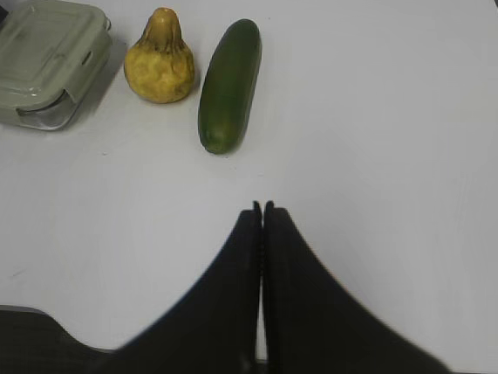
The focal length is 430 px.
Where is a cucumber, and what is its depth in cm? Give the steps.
Pixel: (229, 86)
Edges: (204, 81), (253, 91)
Size in pixels = sqrt((253 - 204)^2 + (91 - 81)^2) = 50 px
Actual size: about 5.2 cm
Depth = focal length * actual size / size in pixels = 430 * 5.2 / 50 = 44.7 cm
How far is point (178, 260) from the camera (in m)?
0.344
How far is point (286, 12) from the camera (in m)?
0.528
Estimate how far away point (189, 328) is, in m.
0.067
